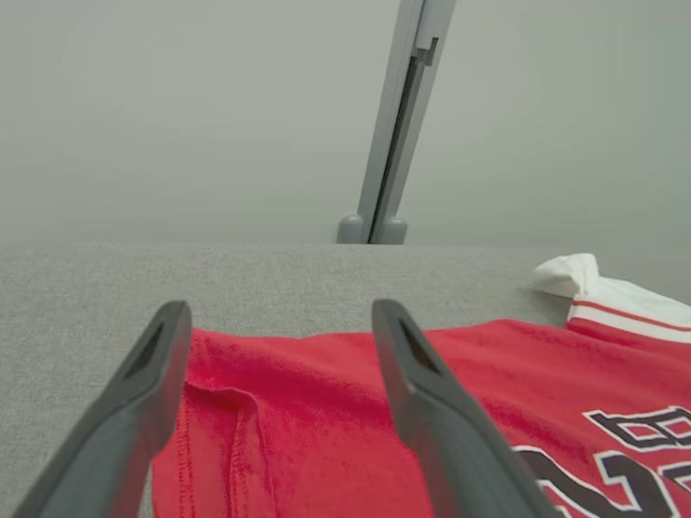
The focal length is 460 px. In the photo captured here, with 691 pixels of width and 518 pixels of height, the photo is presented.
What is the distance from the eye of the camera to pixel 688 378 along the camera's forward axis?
296 millimetres

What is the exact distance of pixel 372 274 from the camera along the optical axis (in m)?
0.374

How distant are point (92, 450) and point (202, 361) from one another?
0.171 m

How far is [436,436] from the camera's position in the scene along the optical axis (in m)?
0.074

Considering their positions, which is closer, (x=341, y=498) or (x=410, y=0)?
(x=341, y=498)

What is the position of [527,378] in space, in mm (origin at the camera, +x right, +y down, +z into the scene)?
(107, 71, 275)

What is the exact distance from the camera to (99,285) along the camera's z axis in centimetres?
30.5

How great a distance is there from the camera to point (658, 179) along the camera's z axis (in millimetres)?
827

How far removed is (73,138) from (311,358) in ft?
1.782

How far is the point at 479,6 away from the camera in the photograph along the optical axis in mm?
623

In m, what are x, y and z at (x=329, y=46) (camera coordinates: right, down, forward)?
(-0.021, -0.280, 0.610)

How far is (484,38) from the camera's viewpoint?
0.647 meters

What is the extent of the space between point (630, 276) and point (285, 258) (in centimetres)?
32.6

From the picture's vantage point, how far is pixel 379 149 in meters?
0.704

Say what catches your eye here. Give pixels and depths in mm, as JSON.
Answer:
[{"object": "hem", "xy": [249, 484], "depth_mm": 188}]

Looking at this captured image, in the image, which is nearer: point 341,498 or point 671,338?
point 341,498

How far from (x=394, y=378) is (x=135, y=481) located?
50 millimetres

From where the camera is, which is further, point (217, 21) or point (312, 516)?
point (217, 21)
